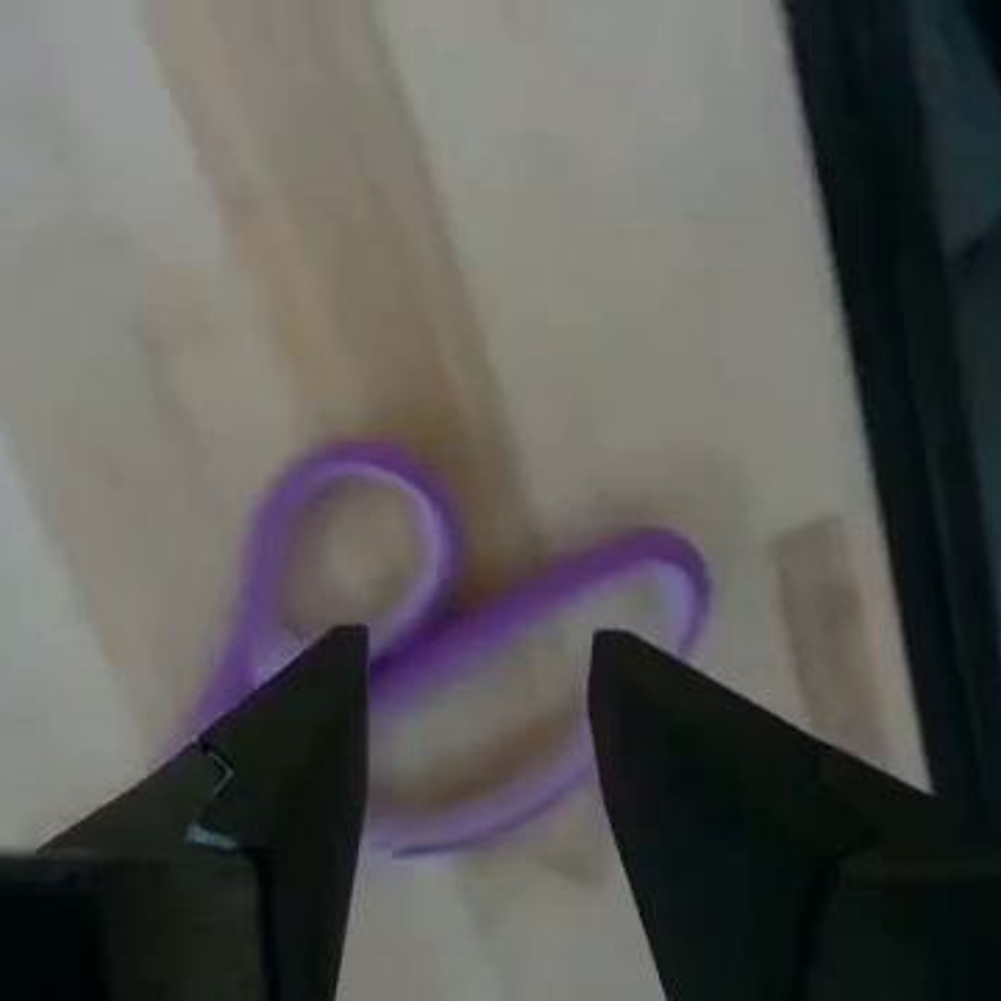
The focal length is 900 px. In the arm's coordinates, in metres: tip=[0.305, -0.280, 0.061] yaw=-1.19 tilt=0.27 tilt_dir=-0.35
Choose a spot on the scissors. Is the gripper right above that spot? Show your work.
Scissors: pixel (426, 643)
Going straight down, the gripper lands at: (392, 556)
Error right in the picture ≈ 0.006 m
Error up in the picture ≈ -0.015 m
Picture right, in the arm's axes = (cos(yaw), sin(yaw)) = (cos(-1.19), sin(-1.19)) = (0.372, -0.928)
Picture up, in the arm's axes = (-sin(yaw), cos(yaw)) = (0.928, 0.372)
Move = error right × picture right + error up × picture up = 0.006 × (0.372, -0.928) + (-0.015) × (0.928, 0.372) = (-0.012, -0.011) m
New position = tip + move = (0.305, -0.280) + (-0.012, -0.011) = (0.293, -0.291) m
Length of the move = √((-0.012)² + (-0.011)²) = 0.016 m
Lined up (within 0.02 m)? 0.016 < 0.02, so yes
